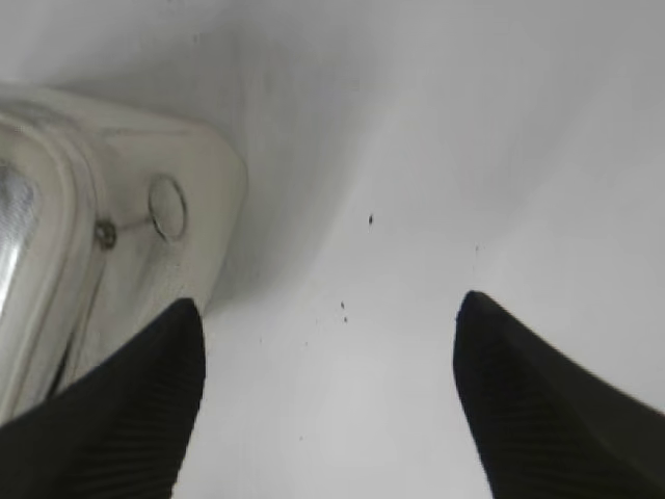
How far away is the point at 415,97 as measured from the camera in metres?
0.25

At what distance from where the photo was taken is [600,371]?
0.812 feet

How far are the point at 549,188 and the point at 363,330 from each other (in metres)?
0.12

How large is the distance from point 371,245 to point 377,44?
10.0cm

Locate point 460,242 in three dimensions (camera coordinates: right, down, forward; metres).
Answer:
(0.063, 0.006, 0.253)

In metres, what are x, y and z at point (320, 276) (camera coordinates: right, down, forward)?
(-0.008, 0.025, 0.276)

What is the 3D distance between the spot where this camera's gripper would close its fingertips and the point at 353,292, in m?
0.15

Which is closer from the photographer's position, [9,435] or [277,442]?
[9,435]

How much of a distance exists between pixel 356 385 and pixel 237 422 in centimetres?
8.0

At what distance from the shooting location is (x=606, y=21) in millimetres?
225

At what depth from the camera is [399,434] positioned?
0.910ft

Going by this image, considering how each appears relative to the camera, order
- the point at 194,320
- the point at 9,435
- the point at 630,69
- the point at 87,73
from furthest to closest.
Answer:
the point at 87,73
the point at 630,69
the point at 194,320
the point at 9,435

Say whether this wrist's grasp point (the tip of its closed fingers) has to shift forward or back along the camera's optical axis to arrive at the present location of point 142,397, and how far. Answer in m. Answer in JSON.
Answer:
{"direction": "back", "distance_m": 0.036}

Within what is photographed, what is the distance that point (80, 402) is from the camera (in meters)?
0.08

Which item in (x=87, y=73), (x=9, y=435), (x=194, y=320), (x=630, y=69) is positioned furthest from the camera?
(x=87, y=73)

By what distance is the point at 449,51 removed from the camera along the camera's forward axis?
0.24m

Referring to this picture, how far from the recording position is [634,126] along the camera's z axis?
0.23 m

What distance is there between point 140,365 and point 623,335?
23.1 cm

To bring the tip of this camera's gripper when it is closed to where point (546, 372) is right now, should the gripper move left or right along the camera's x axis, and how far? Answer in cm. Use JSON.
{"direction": "right", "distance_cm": 3.6}

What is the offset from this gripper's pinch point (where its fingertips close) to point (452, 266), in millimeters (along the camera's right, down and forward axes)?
(60, -7, 135)

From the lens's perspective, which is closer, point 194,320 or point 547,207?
point 194,320

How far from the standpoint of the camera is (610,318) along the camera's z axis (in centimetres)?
24.2

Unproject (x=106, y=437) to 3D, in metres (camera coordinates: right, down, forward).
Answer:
(-0.032, 0.029, 0.071)

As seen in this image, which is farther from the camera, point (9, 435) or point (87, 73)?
point (87, 73)

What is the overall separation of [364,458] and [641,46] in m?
0.25

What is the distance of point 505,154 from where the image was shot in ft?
0.80

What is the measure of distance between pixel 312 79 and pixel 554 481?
0.725 feet
